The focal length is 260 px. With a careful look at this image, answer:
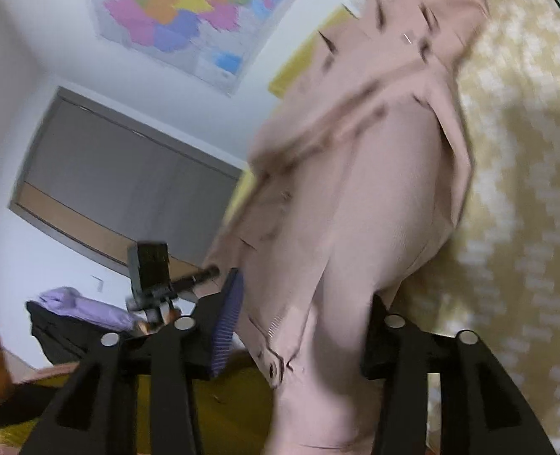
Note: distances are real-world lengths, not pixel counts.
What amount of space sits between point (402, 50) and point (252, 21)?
0.504m

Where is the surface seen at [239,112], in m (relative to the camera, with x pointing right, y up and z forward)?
(-0.164, 0.461, 0.970)

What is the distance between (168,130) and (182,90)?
0.546m

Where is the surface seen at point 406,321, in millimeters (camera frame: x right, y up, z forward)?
(43, -33, 78)

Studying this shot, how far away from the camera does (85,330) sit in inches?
45.14

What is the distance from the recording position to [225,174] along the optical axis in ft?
5.004

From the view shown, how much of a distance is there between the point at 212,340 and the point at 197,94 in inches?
42.11

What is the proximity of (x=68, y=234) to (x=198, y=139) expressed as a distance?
103.3 centimetres

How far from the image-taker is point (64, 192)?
47.23 inches

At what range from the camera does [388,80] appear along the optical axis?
6.37 inches

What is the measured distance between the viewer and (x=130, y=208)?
1359mm

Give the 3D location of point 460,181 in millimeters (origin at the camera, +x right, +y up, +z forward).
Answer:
(100, 24, 118)

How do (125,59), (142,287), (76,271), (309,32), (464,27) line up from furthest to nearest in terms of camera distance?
(76,271)
(125,59)
(309,32)
(142,287)
(464,27)

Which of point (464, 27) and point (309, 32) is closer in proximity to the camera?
point (464, 27)

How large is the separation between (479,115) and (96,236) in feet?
5.592

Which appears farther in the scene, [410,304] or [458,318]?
[410,304]

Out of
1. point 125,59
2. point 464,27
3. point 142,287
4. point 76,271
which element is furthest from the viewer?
point 76,271

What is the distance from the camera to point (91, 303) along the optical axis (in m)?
1.252

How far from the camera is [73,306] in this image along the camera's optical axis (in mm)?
1180

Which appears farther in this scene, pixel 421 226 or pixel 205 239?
pixel 205 239

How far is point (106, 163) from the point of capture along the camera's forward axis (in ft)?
4.218

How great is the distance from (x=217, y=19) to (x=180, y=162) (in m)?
1.058

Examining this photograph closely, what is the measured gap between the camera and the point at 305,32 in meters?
0.462
